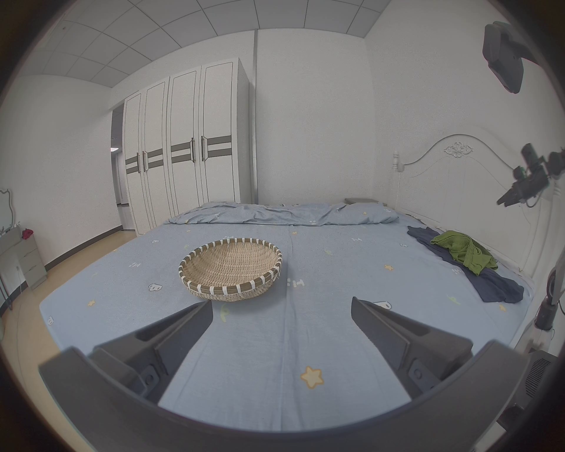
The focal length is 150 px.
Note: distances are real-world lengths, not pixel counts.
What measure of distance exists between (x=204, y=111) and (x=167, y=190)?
35.02 inches

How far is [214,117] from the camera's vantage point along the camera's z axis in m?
1.170

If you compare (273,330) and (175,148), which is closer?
(273,330)

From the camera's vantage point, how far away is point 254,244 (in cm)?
52.1

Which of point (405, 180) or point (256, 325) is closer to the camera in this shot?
point (256, 325)

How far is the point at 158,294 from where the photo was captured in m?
0.331

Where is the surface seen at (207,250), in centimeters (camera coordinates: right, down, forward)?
(-24.5, 7.9, 46.4)

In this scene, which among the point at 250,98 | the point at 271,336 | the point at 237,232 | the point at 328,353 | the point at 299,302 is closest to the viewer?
the point at 328,353

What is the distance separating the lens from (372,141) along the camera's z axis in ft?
5.448

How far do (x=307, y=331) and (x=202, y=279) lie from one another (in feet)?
1.015

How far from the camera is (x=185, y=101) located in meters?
1.093

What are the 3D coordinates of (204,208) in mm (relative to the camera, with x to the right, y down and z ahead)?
(-627, -142, 1139)

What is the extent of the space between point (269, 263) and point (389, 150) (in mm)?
1780

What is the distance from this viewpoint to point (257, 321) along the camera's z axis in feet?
0.936

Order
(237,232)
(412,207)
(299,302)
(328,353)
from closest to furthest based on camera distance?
(328,353)
(299,302)
(237,232)
(412,207)

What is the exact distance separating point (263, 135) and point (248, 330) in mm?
1945

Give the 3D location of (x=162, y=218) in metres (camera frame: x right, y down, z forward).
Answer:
(-1.402, -0.090, 1.500)

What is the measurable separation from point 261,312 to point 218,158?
1.401 meters

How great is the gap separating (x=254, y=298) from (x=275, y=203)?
1.669 m

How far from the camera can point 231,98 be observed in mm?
1115

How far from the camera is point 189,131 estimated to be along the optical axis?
3.941 feet

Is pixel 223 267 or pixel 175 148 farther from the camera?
pixel 175 148

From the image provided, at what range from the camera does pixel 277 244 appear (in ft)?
2.120
